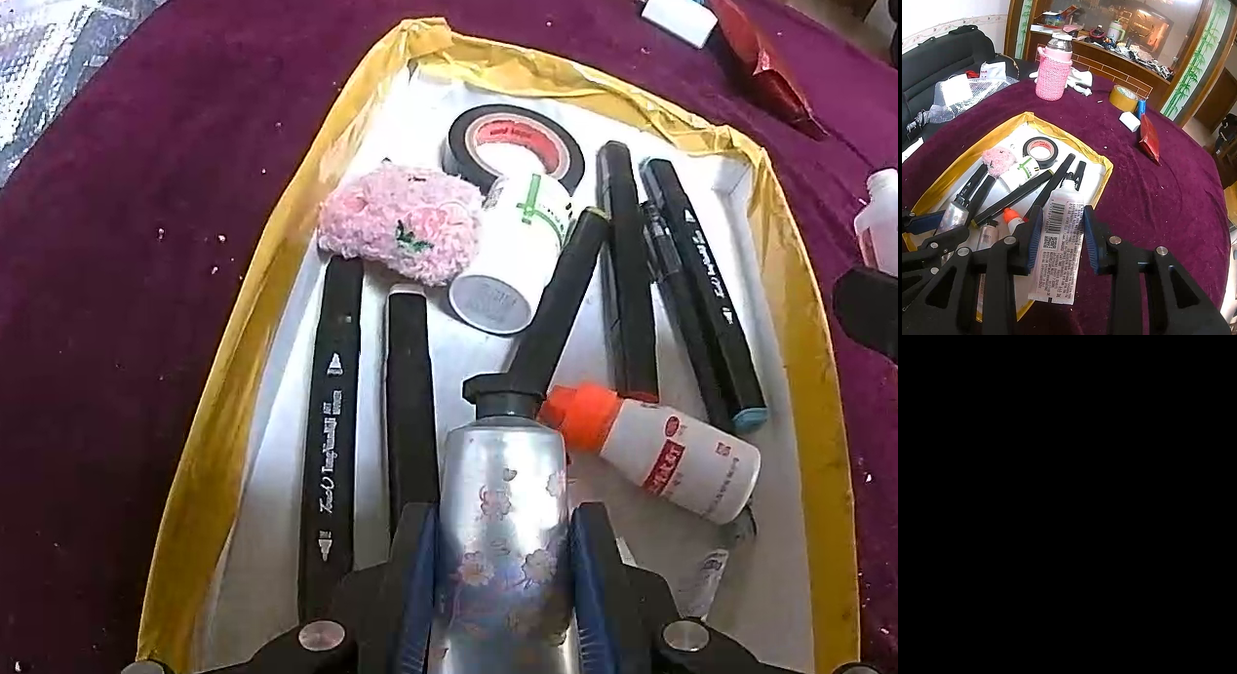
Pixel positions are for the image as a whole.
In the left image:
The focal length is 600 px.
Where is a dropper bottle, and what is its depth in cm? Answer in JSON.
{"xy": [657, 448], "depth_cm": 17.4}
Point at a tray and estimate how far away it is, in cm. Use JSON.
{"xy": [808, 297], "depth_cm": 21.2}
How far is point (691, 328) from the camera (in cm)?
22.5
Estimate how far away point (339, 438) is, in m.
0.162
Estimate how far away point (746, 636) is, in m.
0.170
